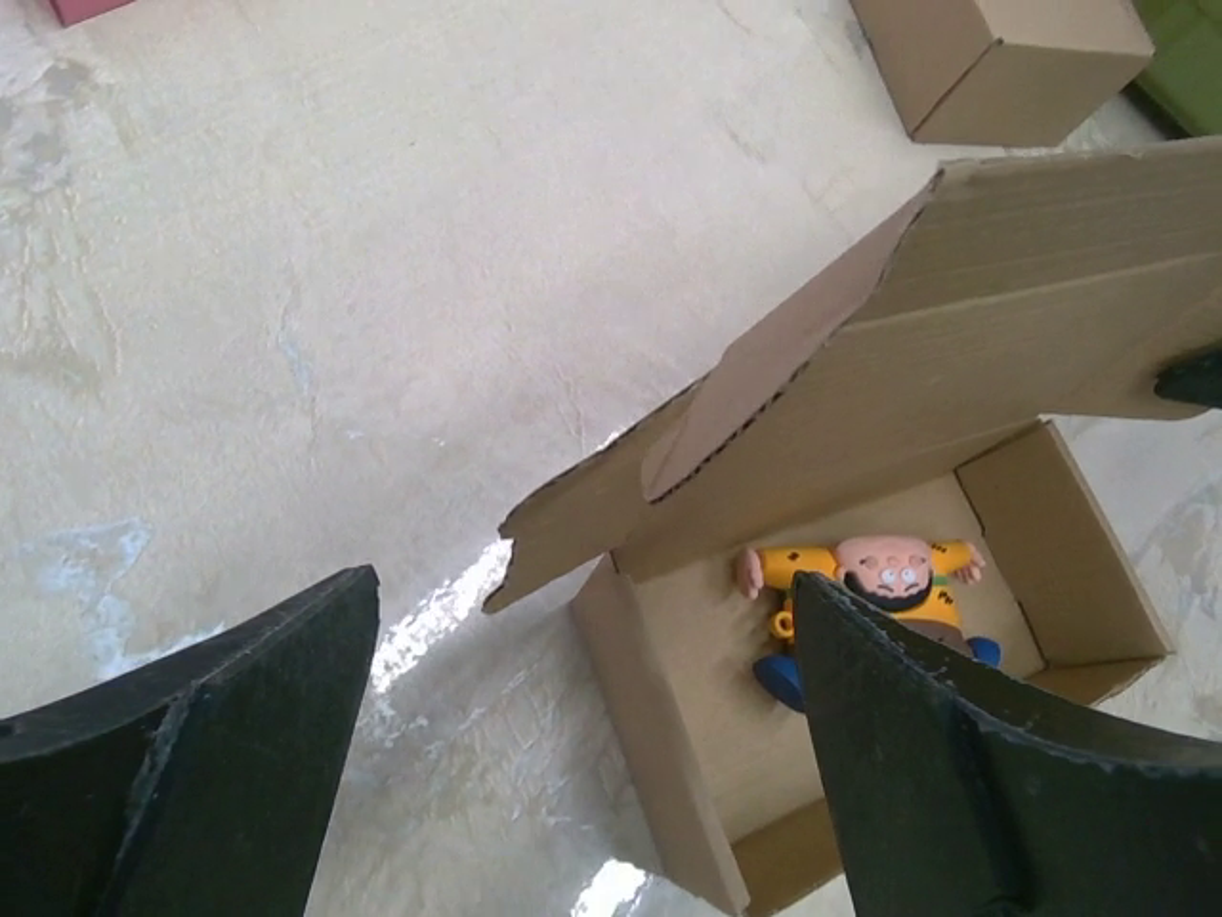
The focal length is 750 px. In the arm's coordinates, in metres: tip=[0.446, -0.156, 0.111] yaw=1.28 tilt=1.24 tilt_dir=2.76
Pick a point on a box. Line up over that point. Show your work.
Box: at (978, 71)
Where the gripper would land: (511, 653)
Gap right in the image ≈ 0.195 m
Gap up in the image ≈ 0.264 m
Image right, in the arm's axes = (cos(yaw), sin(yaw)) = (cos(1.28), sin(1.28)) = (0.287, 0.958)
Image up, in the arm's axes = (-sin(yaw), cos(yaw)) = (-0.958, 0.287)
Move = gap right × image right + gap up × image up = 0.195 × (0.287, 0.958) + 0.264 × (-0.958, 0.287) = (-0.197, 0.263) m
Target = tip + move = (0.446, -0.156) + (-0.197, 0.263) = (0.249, 0.107) m
Distance to move = √((-0.197)² + 0.263²) = 0.329 m
Already lined up (within 0.02 m)? 0.329 ≥ 0.02, so no
